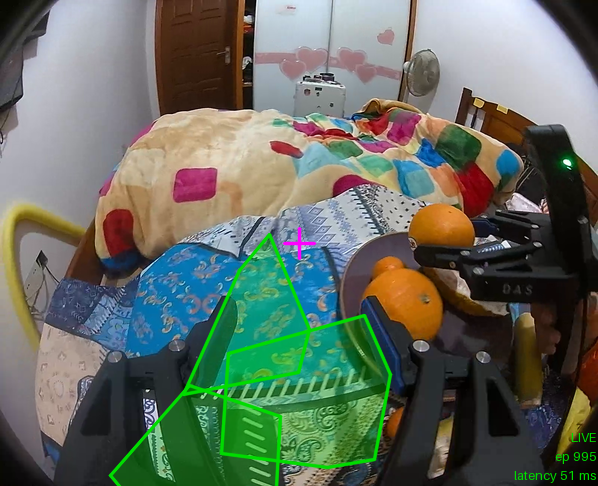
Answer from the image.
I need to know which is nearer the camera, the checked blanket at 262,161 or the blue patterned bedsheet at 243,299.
The blue patterned bedsheet sits closer.
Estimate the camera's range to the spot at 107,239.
It's 38.3 centimeters away.
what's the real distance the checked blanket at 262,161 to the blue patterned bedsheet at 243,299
Roughly 33.4 centimeters in a straight line.
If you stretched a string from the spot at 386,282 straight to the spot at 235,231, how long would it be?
They're about 24.9 centimeters apart.
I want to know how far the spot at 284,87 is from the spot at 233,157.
Best guess: 157.0 centimeters.
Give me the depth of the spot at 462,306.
17.7 centimeters, roughly.
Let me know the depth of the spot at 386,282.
About 15.1 centimeters.
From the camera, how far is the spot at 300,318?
That's 19.3 centimeters.
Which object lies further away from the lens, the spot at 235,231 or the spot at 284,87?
Farther: the spot at 284,87
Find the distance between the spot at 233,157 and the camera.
Maybe 46.1 centimeters.
